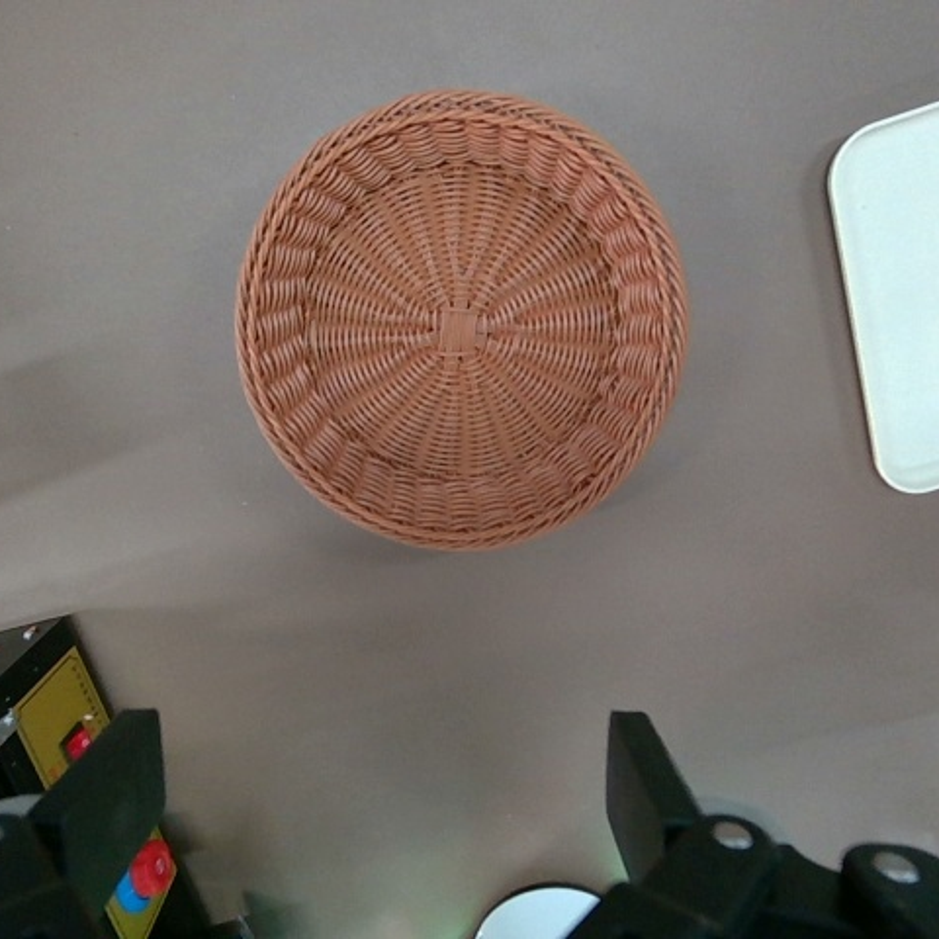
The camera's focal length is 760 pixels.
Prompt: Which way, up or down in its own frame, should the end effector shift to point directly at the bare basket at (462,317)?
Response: Move the gripper up.

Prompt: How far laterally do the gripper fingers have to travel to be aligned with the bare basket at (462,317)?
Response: About 25 mm right, I think.

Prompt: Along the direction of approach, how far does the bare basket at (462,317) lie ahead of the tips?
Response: Still 389 mm.

